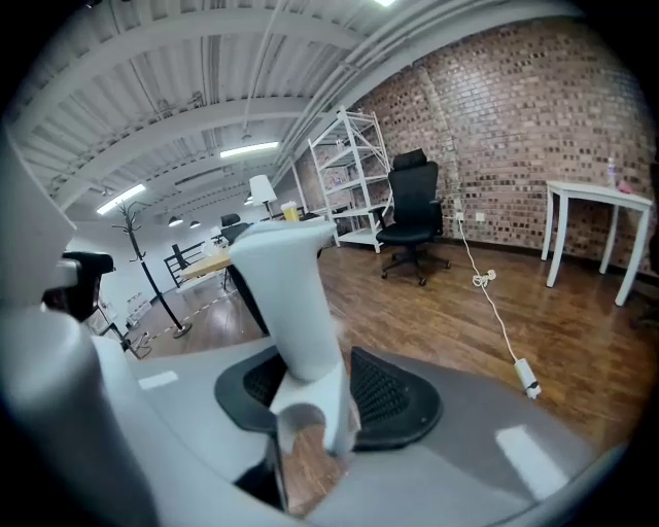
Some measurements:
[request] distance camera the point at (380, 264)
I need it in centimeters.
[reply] The camera is 179.0 centimeters from the point at (380, 264).
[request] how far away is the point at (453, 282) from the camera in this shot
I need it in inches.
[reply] Estimated at 42.5 inches.
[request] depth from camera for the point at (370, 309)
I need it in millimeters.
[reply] 1148 millimeters.
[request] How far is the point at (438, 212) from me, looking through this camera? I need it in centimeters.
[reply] 104.4 centimeters, roughly.
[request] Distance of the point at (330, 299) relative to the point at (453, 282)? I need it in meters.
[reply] It's about 1.094 meters.
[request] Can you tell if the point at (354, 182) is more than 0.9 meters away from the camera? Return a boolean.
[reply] true
